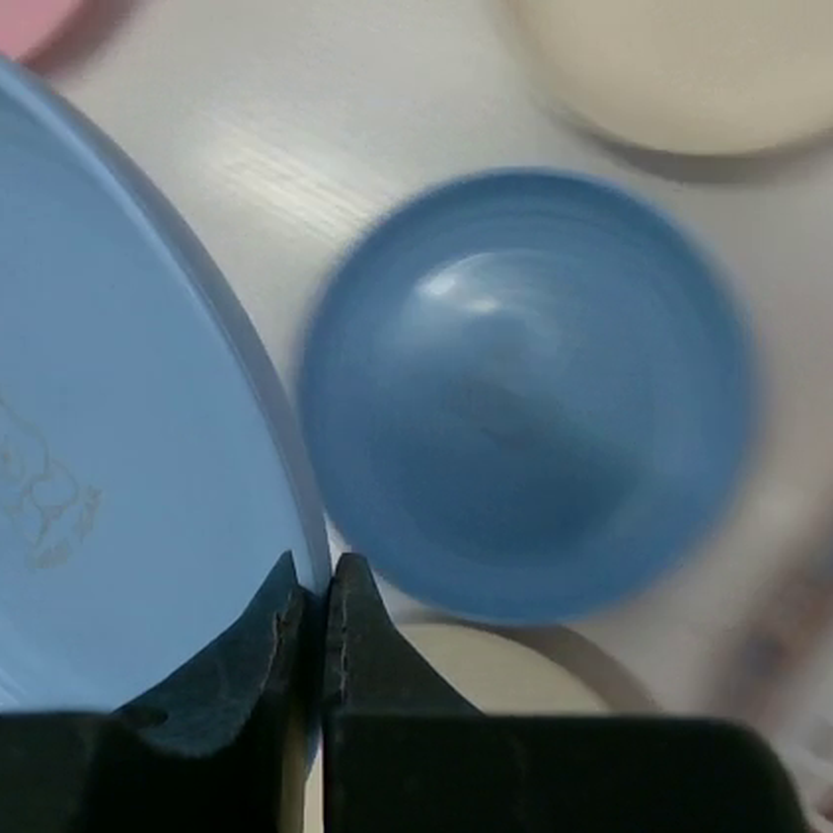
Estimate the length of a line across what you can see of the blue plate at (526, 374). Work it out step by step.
True size ≈ 20.5 cm
Opposite edges: (366, 239), (682, 554)
Apparent size = sqrt((682 - 366)^2 + (554 - 239)^2) = 446 px
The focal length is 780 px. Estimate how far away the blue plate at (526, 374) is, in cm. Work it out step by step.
Depth = focal length * true size / apparent size = 780 * 20.5 / 446 = 35.9 cm
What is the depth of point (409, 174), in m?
0.364
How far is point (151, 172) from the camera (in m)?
0.401
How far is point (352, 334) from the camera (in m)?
0.378
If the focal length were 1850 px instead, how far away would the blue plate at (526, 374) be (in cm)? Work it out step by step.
Depth = focal length * true size / apparent size = 1850 * 20.5 / 446 = 85.0 cm
